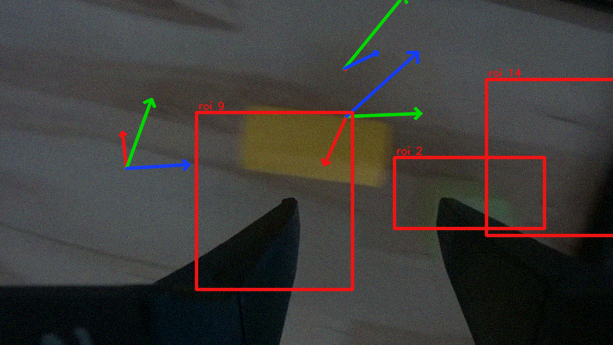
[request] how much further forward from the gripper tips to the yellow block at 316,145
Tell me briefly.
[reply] Roughly 3.9 cm ahead of the tips.
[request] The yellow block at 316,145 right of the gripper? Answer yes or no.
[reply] No
